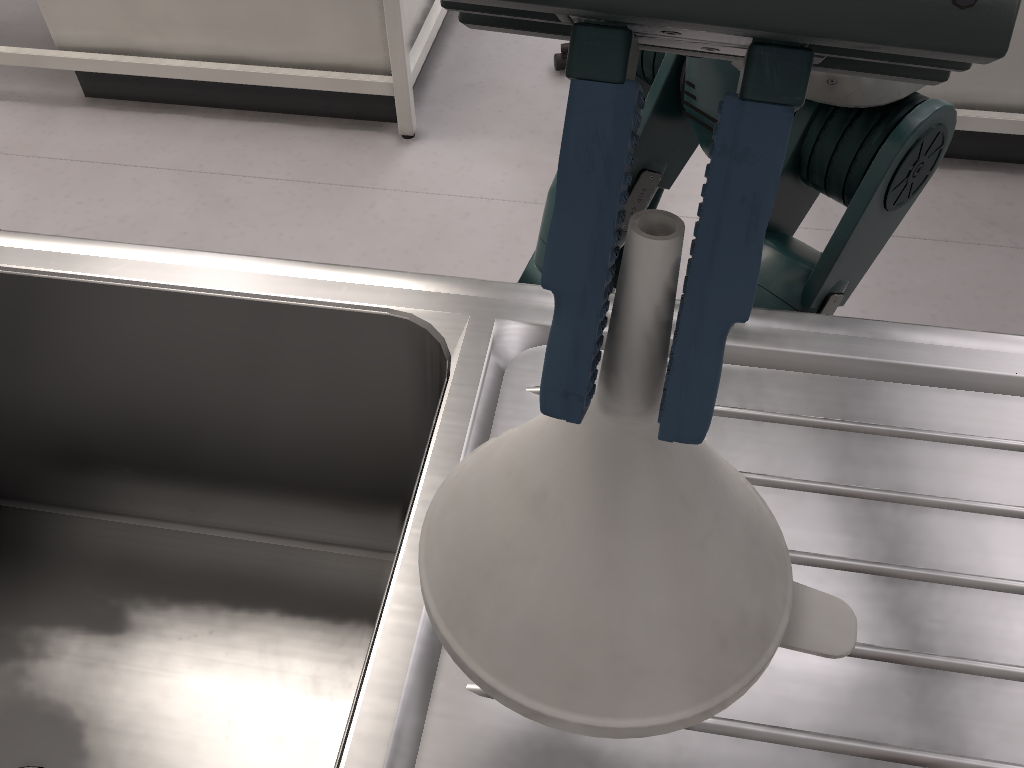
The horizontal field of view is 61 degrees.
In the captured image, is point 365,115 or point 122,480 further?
point 365,115

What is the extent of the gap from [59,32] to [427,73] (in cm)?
96.9

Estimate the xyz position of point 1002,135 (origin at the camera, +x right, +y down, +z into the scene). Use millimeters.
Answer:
(1209, -612, 2132)

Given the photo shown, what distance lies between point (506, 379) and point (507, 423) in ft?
0.110

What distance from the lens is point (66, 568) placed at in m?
0.742

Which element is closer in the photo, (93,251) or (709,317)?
(709,317)

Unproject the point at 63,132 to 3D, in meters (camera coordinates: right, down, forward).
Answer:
(-1.197, -0.671, 2.309)

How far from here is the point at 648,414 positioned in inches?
8.53

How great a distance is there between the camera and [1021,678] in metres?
0.388

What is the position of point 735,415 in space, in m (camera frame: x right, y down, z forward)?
(0.127, 0.018, 0.490)

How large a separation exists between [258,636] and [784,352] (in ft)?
1.533

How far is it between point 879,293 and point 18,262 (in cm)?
171.4

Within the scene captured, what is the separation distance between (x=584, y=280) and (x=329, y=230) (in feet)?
6.298

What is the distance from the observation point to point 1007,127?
2.043m

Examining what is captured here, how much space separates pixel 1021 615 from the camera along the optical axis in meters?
0.410

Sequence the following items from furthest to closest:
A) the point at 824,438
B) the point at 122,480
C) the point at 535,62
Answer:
the point at 535,62 → the point at 122,480 → the point at 824,438

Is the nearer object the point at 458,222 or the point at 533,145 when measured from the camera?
the point at 458,222

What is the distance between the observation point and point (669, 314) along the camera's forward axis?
0.198m

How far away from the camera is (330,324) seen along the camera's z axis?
559 mm

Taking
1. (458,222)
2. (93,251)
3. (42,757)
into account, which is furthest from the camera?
(458,222)

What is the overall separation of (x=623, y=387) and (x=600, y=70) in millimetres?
74

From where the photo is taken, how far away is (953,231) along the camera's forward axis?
6.577ft

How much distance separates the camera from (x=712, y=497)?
23.2 centimetres
